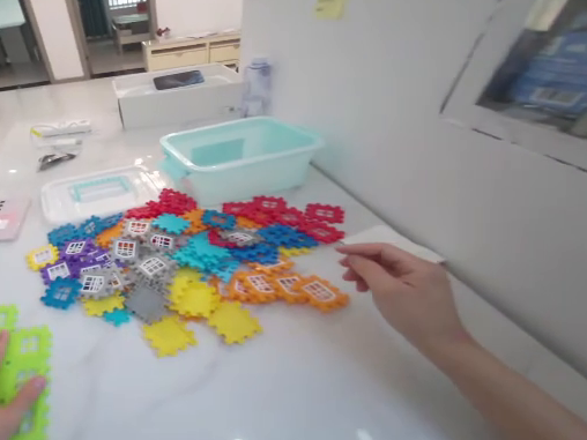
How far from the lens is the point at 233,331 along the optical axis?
45.9 cm

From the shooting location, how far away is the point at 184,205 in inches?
24.47

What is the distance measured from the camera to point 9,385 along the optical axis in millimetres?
339

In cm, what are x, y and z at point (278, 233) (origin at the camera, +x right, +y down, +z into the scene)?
(-2.0, 2.7, 60.5)

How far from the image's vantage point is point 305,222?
0.646 m

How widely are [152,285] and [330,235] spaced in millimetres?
286

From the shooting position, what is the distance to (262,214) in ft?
2.111

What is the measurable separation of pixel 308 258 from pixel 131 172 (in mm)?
394

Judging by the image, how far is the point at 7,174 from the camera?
0.648m

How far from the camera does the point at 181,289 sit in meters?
0.477

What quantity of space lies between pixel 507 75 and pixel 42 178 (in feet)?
2.365

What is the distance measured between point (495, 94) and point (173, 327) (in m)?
0.480

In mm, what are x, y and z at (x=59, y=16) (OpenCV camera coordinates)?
(-2086, -2718, 2775)

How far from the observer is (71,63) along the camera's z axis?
124.69 inches

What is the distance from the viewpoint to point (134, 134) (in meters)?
0.895

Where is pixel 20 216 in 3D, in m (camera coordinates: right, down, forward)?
(-0.465, 0.009, 0.543)
